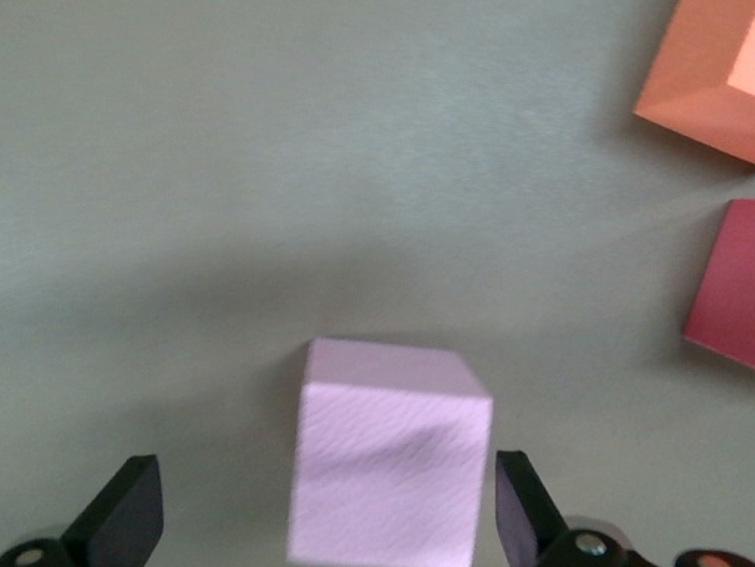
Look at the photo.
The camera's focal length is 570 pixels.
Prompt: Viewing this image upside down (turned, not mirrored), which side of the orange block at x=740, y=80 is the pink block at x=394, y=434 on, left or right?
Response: right

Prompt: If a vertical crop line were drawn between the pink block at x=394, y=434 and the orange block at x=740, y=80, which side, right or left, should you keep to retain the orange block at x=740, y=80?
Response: right

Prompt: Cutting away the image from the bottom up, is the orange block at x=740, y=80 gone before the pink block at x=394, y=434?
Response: no

